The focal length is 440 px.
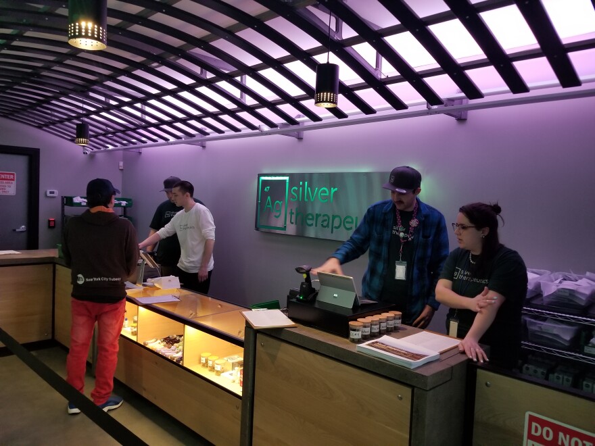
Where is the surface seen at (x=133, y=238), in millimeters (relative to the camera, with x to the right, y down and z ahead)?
(-1303, 121, 3498)

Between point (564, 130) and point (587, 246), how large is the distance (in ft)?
3.09

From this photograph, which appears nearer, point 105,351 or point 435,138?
point 105,351

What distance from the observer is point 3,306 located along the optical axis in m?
4.84

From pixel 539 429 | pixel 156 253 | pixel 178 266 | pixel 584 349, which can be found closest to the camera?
pixel 539 429

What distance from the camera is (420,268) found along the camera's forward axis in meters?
3.09

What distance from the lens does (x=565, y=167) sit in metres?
3.53

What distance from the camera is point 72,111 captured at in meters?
7.46

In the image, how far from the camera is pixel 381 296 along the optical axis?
3.19 metres

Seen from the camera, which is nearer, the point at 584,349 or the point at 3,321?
the point at 584,349

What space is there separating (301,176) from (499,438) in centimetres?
409

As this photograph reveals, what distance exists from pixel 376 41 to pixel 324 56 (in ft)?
3.30

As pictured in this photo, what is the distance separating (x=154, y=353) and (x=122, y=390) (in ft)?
3.02

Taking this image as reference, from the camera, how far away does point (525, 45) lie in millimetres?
3428

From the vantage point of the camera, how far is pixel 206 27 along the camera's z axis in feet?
12.3

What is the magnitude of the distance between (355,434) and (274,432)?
0.57 metres

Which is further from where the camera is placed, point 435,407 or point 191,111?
point 191,111

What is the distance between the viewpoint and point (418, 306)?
3109mm

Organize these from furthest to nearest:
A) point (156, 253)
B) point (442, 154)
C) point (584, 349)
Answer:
point (156, 253), point (442, 154), point (584, 349)

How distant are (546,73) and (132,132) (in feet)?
21.7

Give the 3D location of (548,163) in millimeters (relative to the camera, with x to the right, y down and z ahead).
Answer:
(2058, -492, 3617)

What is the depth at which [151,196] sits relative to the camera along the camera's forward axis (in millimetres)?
8812

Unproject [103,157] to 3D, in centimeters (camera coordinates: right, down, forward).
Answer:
(-434, -148, 985)
